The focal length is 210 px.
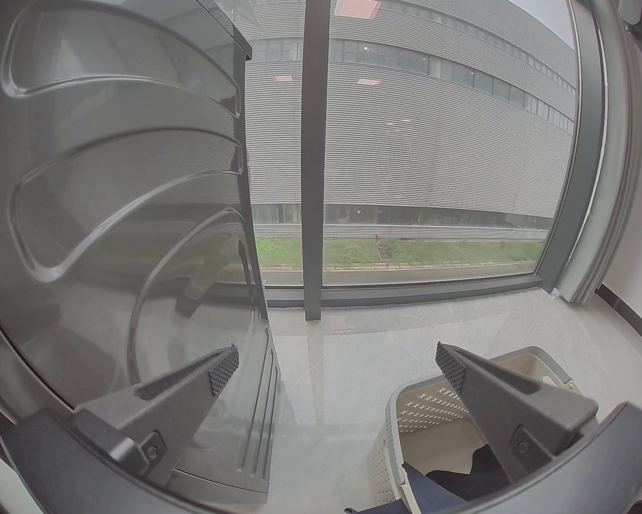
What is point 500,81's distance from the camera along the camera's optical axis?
50.9cm

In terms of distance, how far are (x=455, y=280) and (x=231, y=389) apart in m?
1.127

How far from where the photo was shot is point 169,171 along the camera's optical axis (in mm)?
140

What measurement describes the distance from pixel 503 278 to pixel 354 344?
1013mm

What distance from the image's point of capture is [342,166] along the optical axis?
718 millimetres

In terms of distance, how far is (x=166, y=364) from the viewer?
0.138m

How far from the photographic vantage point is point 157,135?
0.389 ft

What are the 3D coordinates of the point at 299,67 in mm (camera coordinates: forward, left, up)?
(496, 74, 575)

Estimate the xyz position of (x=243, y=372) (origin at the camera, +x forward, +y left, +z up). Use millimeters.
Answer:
(311, 126, -188)

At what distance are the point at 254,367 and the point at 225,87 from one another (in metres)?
0.448

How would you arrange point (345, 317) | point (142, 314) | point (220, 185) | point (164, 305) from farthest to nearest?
point (345, 317) → point (220, 185) → point (164, 305) → point (142, 314)

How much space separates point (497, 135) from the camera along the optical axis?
24.79 inches

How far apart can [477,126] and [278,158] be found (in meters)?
0.797

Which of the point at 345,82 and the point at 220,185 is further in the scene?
the point at 345,82

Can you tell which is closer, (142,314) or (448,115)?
(142,314)

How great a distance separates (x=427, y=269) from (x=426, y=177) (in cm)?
44.9

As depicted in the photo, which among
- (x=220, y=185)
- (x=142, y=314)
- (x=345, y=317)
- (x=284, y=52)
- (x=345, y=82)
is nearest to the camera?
(x=142, y=314)

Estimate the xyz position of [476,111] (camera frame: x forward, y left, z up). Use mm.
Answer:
(591, -613, 568)

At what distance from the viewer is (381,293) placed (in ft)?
3.094

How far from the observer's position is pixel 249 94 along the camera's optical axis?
0.547m

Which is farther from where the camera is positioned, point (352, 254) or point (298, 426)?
point (352, 254)

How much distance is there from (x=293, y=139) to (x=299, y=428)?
2.831 ft

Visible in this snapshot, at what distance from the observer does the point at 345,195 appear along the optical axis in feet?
2.539
